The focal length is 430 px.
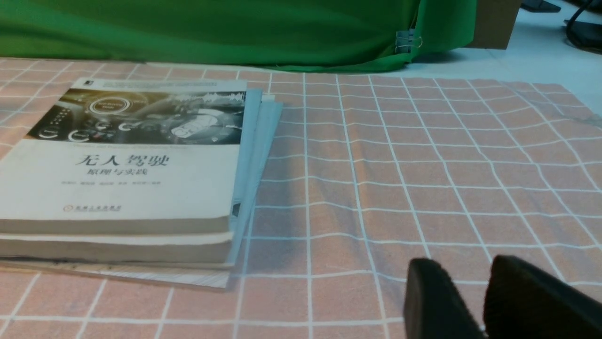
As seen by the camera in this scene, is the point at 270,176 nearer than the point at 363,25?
Yes

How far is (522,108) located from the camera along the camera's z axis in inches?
19.67

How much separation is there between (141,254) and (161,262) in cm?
1.4

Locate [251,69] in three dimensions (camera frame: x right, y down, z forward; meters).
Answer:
(-0.081, -0.149, 0.589)

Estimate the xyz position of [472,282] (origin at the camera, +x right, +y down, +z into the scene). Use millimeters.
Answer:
(109, 70, 287)

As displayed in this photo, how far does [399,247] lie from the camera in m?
0.313

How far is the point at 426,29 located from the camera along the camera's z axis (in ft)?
1.798

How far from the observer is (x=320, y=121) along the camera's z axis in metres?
0.473

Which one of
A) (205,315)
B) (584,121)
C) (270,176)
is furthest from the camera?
(584,121)

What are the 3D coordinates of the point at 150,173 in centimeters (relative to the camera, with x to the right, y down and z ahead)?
(-12.0, -0.3, 32.1)

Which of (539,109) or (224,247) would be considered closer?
(224,247)

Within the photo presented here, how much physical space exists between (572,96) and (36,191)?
1.878 ft

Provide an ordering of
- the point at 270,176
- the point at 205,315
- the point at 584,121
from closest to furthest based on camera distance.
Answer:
the point at 205,315
the point at 270,176
the point at 584,121

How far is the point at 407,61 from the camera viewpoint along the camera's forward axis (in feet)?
1.853

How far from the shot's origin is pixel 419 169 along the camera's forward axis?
0.397m

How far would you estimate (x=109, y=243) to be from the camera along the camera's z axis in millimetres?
274

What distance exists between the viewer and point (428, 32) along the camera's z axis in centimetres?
55.1

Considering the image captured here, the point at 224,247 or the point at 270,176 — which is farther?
the point at 270,176

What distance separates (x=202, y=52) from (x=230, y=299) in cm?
40.8

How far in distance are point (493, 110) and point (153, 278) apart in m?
0.410

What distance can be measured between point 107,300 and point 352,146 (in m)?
0.256

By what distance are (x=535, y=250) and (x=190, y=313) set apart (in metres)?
0.244

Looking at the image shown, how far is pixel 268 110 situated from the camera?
1.489 feet
